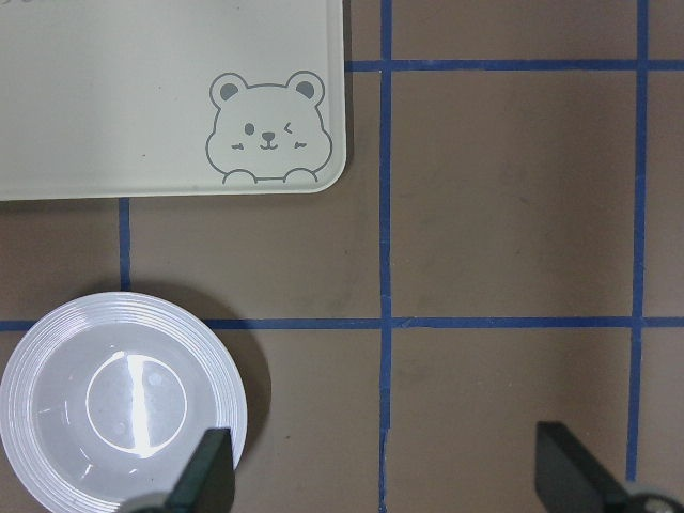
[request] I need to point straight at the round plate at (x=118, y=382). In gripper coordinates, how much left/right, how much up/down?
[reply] It's 22 centimetres to the left and 9 centimetres down.
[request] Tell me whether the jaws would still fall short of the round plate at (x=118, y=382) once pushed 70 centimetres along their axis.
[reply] No.
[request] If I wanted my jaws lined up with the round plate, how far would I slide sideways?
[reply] Probably 22 centimetres to the left.
